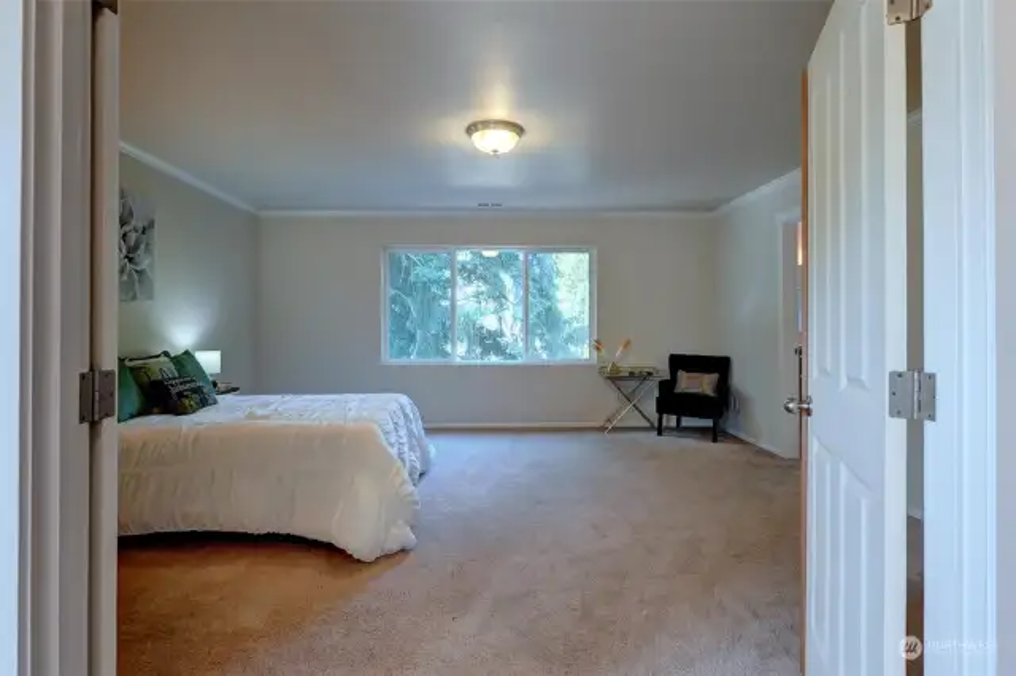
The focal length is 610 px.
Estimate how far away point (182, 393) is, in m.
3.627
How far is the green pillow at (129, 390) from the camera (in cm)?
344.7
